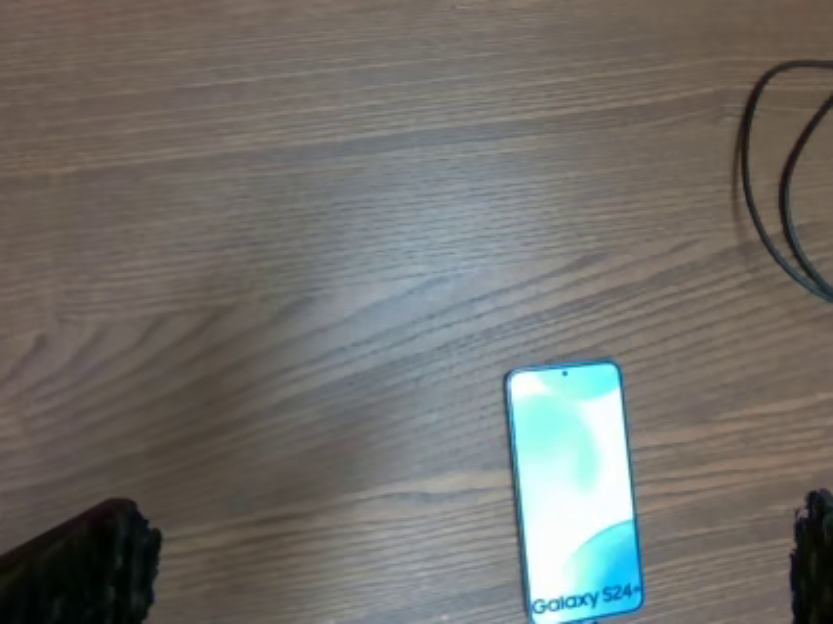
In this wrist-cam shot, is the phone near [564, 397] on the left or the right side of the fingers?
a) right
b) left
a) right

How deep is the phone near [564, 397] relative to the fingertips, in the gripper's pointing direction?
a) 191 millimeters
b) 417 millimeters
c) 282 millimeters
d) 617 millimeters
c) 282 millimeters

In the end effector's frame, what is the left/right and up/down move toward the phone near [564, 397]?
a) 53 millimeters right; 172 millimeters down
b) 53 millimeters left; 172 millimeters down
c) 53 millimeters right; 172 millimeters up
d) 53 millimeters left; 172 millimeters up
a) 53 millimeters right; 172 millimeters down

